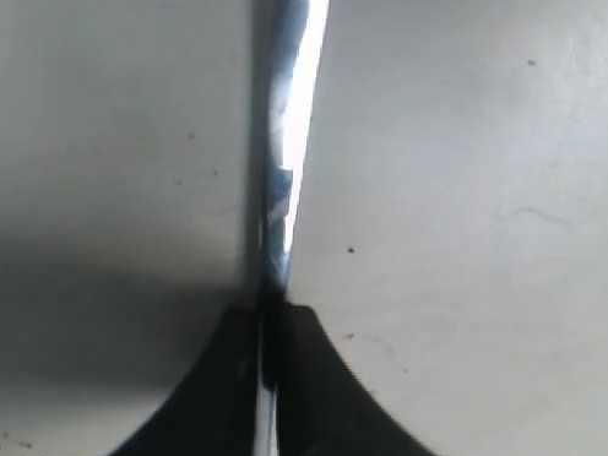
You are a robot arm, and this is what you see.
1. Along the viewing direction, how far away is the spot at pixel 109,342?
112 millimeters
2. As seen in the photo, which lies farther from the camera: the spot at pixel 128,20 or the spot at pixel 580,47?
the spot at pixel 580,47
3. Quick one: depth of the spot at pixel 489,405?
145 millimeters
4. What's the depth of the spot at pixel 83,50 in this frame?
90 millimeters
